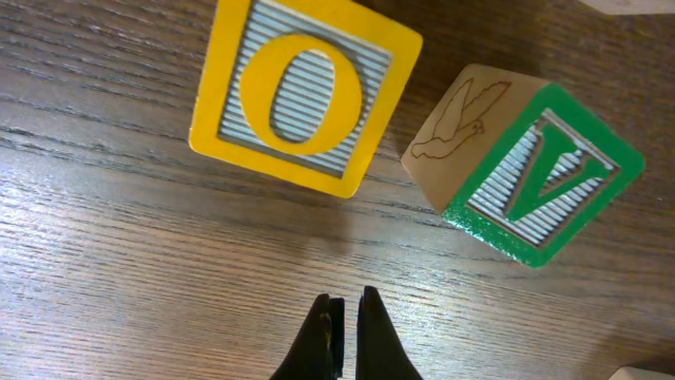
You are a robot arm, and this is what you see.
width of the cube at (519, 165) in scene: 41 millimeters
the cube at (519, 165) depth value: 63 millimeters
